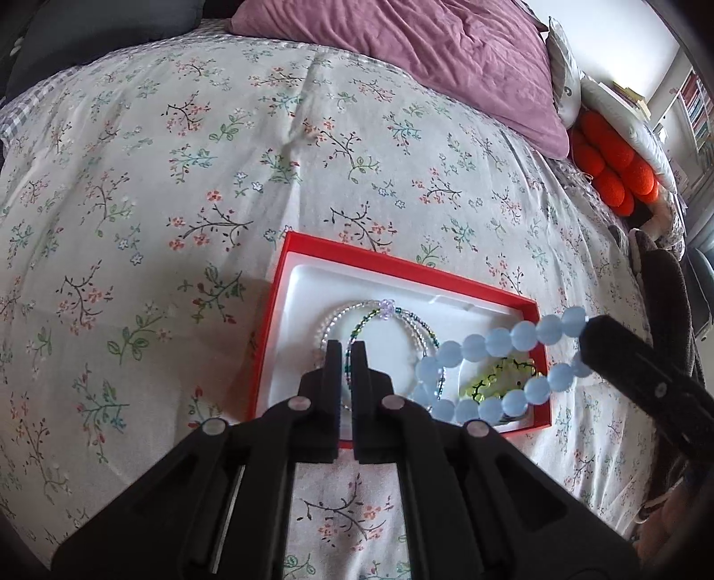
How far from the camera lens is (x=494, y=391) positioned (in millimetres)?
138

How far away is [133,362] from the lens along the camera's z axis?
11.4cm

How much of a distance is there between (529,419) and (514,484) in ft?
0.406

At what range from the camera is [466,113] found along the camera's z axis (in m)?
0.338

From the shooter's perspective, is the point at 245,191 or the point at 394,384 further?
the point at 245,191

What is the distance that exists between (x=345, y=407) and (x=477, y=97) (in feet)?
1.881

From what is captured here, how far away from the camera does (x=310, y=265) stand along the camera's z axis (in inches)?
5.43

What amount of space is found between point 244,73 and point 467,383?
13.92 inches

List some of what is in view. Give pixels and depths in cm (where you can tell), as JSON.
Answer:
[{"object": "blue bead bracelet", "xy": [491, 344]}, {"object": "yellow-green bracelet", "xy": [500, 375]}, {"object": "bed", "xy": [179, 179], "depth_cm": 17.5}, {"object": "red box", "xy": [286, 286], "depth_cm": 12.9}]

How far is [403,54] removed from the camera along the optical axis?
0.363 metres

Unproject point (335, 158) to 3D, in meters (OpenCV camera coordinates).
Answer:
(-0.008, -0.107, 0.223)

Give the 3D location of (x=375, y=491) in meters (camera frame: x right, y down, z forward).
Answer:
(0.017, 0.122, 0.125)

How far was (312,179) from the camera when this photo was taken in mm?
211

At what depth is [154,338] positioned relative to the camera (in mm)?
125

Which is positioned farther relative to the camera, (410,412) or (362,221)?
(362,221)

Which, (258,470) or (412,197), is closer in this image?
(258,470)

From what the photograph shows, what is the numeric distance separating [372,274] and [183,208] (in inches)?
5.46

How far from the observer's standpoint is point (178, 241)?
156 millimetres
